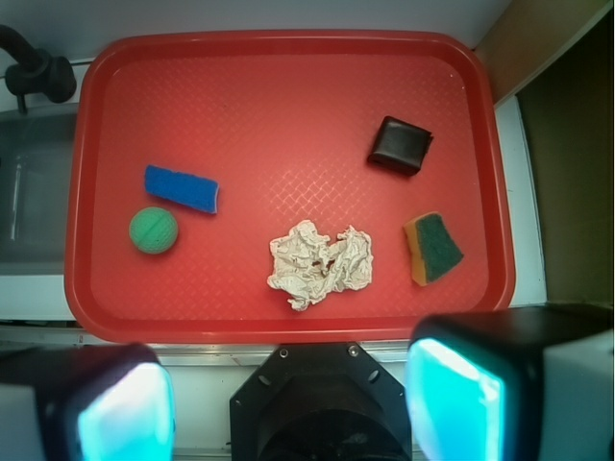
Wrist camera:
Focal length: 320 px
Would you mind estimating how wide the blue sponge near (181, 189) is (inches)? 1.1 inches
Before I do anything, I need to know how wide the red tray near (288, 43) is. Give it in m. 0.415 meters
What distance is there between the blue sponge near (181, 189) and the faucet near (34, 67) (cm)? 19.9 centimeters
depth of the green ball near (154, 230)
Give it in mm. 258 millimeters
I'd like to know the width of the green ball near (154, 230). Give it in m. 0.039 meters
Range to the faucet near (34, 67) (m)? 0.285 meters
